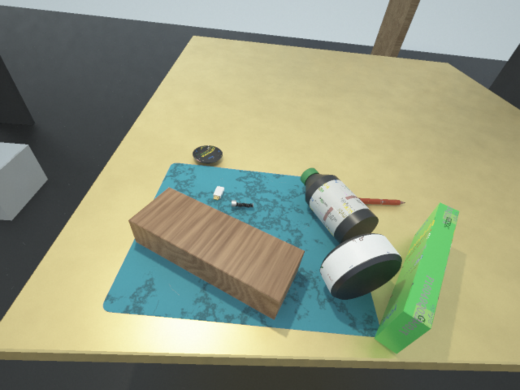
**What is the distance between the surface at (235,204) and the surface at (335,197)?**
about 14.3 centimeters

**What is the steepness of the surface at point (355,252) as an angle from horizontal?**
about 29°

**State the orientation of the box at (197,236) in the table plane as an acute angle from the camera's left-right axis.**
about 27°

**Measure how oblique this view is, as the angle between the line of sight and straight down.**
about 47°

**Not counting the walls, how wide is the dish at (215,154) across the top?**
about 5.1 centimeters

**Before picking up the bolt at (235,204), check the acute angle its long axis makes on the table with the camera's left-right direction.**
about 0°

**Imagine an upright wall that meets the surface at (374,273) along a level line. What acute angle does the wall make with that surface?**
about 0°

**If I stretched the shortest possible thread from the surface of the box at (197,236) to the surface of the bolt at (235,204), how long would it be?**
about 4.5 centimeters

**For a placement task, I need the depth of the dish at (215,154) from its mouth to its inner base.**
about 0.7 centimeters

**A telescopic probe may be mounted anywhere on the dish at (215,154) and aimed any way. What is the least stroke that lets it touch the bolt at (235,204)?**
about 10.0 centimeters

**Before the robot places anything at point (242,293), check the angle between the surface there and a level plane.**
about 90°

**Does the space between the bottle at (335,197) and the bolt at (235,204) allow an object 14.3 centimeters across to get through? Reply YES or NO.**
NO

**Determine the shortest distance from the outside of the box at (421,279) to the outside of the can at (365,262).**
about 1.1 centimeters

